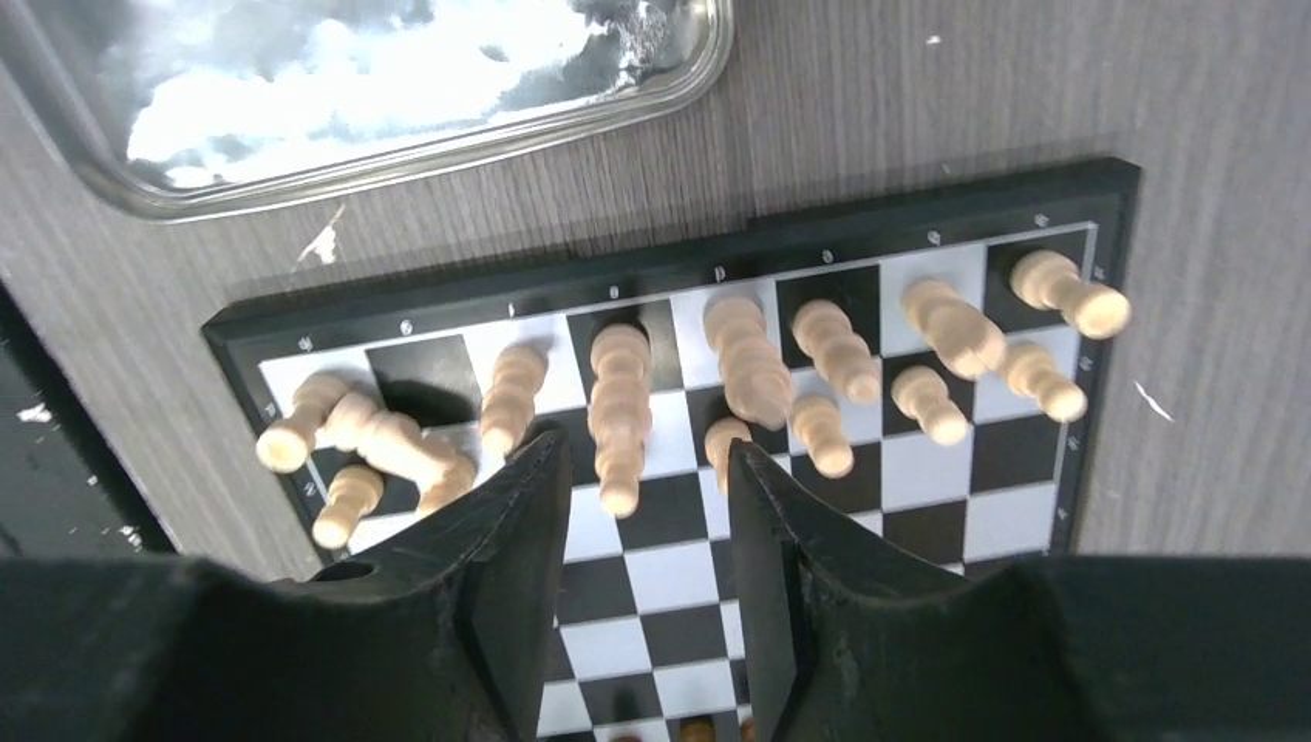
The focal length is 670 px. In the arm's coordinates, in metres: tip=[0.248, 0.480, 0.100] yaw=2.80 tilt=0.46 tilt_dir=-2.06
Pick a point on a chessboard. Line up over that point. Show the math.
Chessboard: at (971, 501)
Spot straight below the gripper: (641, 406)
Offset right in the picture: about 0.121 m
Offset up in the picture: about -0.065 m
Picture right, in the arm's axes = (cos(yaw), sin(yaw)) = (cos(2.80), sin(2.80)) = (-0.942, 0.335)
Picture up, in the arm's axes = (-sin(yaw), cos(yaw)) = (-0.335, -0.942)
Move = offset right * picture right + offset up * picture up = 0.121 * (-0.942, 0.335) + (-0.065) * (-0.335, -0.942) = (-0.092, 0.102) m
Target = tip + move = (0.248, 0.480) + (-0.092, 0.102) = (0.156, 0.582) m
Distance to move = sqrt((-0.092)^2 + 0.102^2) = 0.137 m
Already lined up (within 0.02 m)? 0.137 >= 0.02, so no
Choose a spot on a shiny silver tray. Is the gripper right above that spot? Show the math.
Shiny silver tray: at (220, 107)
Spot straight below the gripper: (641, 406)
Offset right in the picture: about -0.113 m
Offset up in the picture: about 0.068 m
Picture right, in the arm's axes = (cos(yaw), sin(yaw)) = (cos(2.80), sin(2.80)) = (-0.942, 0.335)
Picture up, in the arm's axes = (-sin(yaw), cos(yaw)) = (-0.335, -0.942)
Move = offset right * picture right + offset up * picture up = -0.113 * (-0.942, 0.335) + 0.068 * (-0.335, -0.942) = (0.084, -0.102) m
Target = tip + move = (0.248, 0.480) + (0.084, -0.102) = (0.332, 0.378) m
Distance to move = sqrt(0.084^2 + (-0.102)^2) = 0.132 m
Lined up (within 0.02 m)? 0.132 >= 0.02, so no
